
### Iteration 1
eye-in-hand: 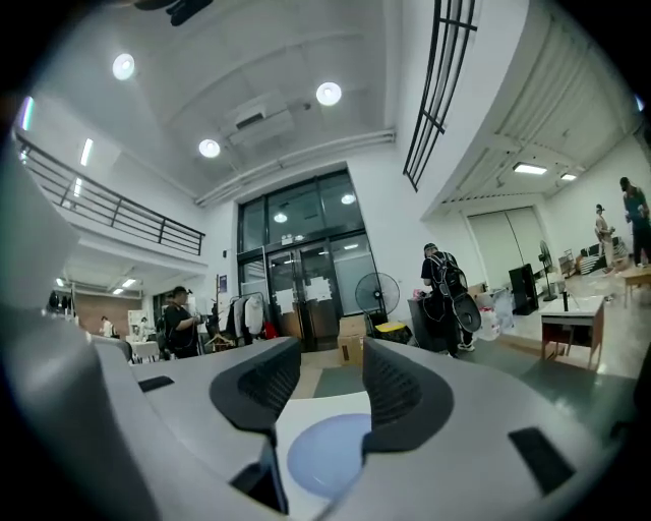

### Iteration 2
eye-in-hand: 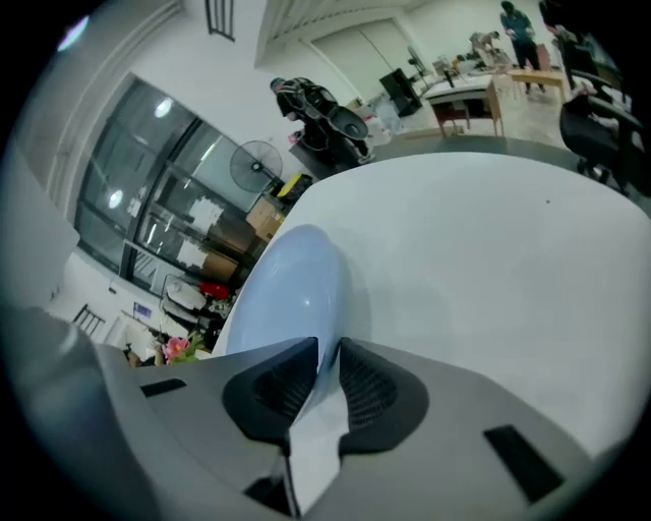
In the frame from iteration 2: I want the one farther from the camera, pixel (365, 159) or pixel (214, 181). pixel (214, 181)
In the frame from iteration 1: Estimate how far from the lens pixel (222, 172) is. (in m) approximately 4.23m
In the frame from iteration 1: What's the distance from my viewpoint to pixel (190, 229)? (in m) approximately 3.74m
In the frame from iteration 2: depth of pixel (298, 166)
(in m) approximately 2.63m
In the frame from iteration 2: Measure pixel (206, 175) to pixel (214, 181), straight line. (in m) approximately 0.18m
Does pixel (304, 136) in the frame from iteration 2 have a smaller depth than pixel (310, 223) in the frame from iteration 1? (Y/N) Y
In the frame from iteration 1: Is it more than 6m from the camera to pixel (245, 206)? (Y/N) N
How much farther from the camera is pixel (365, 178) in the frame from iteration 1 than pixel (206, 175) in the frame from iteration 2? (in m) 1.48m
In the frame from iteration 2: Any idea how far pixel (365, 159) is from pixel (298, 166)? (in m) approximately 1.37m
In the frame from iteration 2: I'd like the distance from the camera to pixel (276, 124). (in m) approximately 2.09m
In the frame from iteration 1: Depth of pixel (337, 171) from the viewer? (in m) approximately 4.25m
